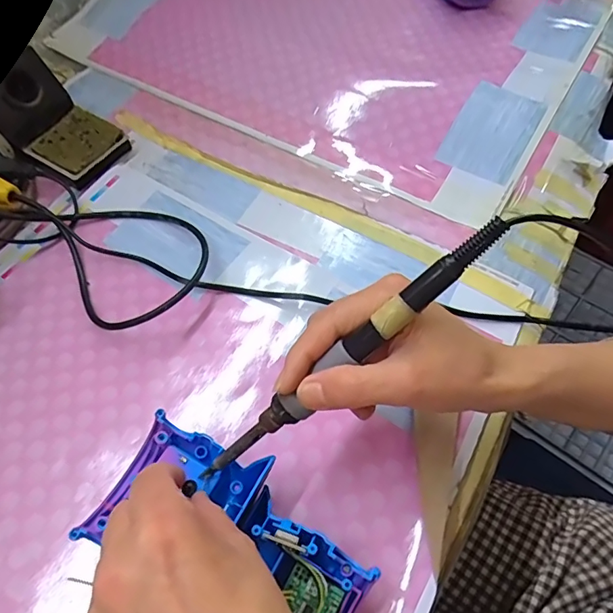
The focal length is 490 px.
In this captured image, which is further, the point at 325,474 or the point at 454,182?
the point at 454,182

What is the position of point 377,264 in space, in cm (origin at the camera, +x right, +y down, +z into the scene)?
(5.8, -3.4, 39.6)

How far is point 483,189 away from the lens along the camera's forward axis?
43.7 cm

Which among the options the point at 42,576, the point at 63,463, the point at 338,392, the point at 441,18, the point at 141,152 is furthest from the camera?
the point at 441,18

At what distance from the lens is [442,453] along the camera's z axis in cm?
31.1

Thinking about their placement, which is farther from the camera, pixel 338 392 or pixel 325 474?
pixel 325 474

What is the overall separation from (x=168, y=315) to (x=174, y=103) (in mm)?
258

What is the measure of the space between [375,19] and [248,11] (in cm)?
14.7

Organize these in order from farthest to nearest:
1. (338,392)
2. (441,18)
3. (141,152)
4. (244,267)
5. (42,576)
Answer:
(441,18), (141,152), (244,267), (42,576), (338,392)

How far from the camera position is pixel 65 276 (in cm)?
40.2

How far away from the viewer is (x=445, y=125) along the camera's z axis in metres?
0.454

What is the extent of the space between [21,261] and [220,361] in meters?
0.202

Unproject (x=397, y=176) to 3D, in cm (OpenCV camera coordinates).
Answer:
(8.4, -12.1, 45.4)

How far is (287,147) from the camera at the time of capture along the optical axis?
1.565 feet

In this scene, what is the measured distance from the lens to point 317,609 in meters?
0.259

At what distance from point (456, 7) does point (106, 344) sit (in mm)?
518

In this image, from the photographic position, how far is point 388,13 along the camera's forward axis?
0.557 m

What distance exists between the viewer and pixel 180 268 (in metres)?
0.400

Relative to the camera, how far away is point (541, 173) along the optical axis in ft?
1.434

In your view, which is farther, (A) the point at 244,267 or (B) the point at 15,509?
(A) the point at 244,267

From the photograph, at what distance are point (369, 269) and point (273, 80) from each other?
9.67 inches

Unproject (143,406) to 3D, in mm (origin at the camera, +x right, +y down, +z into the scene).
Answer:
(-115, 70, 343)

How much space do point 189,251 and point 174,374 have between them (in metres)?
0.110
